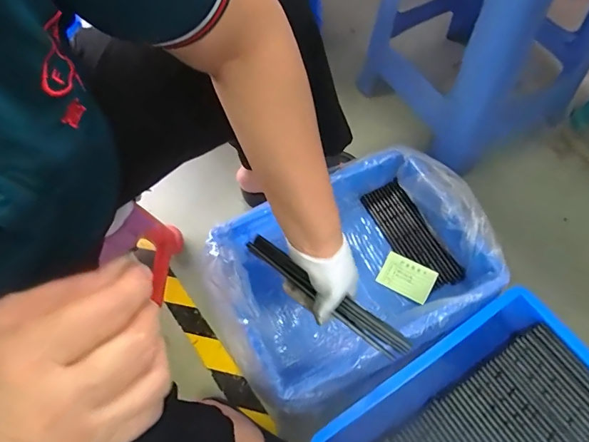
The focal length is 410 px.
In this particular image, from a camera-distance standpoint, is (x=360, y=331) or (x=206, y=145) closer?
(x=360, y=331)

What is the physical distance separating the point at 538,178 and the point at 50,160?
0.861 metres

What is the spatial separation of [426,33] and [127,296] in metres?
1.117

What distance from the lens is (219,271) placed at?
658 millimetres

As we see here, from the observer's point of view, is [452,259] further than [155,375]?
Yes

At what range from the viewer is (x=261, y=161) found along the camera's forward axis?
15.20 inches

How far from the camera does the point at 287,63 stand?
1.117 feet

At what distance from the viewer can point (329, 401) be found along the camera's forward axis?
61.7 centimetres

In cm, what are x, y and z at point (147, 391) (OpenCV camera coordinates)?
(-7.4, 8.6, 20.3)

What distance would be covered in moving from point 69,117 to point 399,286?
61.6 centimetres

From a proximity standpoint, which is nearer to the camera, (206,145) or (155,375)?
(155,375)

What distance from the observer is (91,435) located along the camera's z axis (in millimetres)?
189

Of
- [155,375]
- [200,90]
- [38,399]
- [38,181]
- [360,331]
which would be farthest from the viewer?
[200,90]

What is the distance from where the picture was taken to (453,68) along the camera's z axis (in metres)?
1.051

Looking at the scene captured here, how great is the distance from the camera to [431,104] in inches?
32.44

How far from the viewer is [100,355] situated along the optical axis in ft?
0.613

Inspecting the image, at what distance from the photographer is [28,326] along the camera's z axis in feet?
0.590

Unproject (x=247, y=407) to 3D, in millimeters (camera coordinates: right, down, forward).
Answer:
(-77, 309, 673)

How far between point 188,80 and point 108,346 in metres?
0.422

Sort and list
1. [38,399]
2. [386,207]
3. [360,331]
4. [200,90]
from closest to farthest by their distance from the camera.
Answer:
1. [38,399]
2. [360,331]
3. [200,90]
4. [386,207]

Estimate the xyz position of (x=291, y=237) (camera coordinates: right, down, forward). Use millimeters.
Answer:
(-3, 17, 424)

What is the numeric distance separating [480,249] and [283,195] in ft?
1.378

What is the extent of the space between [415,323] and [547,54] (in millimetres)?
712
